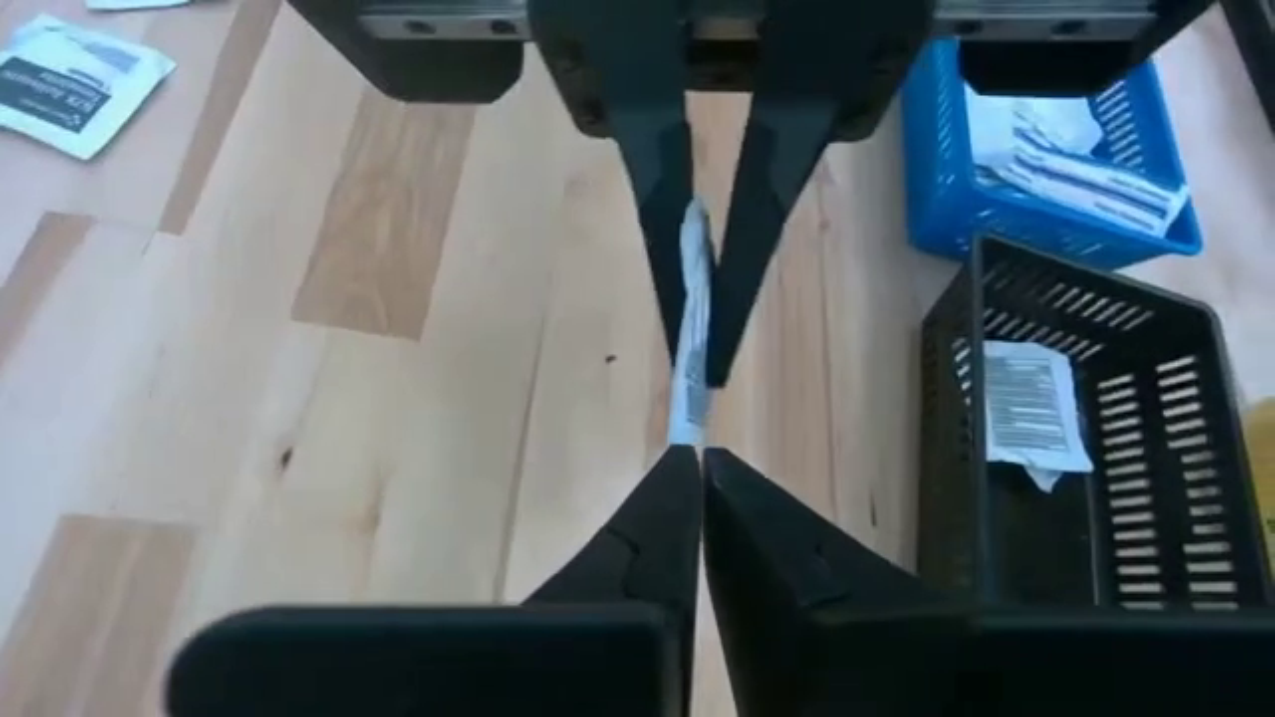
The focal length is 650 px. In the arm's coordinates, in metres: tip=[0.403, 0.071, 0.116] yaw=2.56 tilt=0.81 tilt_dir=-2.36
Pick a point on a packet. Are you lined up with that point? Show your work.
Packet: pixel (690, 299)
Spot straight below the gripper: (592, 564)
Gap right in the picture ≈ -0.001 m
Gap up in the picture ≈ 0.034 m
Picture right, in the arm's axes = (cos(yaw), sin(yaw)) = (cos(2.56), sin(2.56)) = (-0.836, 0.549)
Picture up, in the arm's axes = (-sin(yaw), cos(yaw)) = (-0.549, -0.836)
Move = gap right × picture right + gap up × picture up = -0.001 × (-0.836, 0.549) + 0.034 × (-0.549, -0.836) = (-0.018, -0.029) m
New position = tip + move = (0.403, 0.071) + (-0.018, -0.029) = (0.385, 0.042) m
Length of the move = √((-0.018)² + (-0.029)²) = 0.034 m
Lined up (within 0.02 m)? 0.034 ≥ 0.02, so no
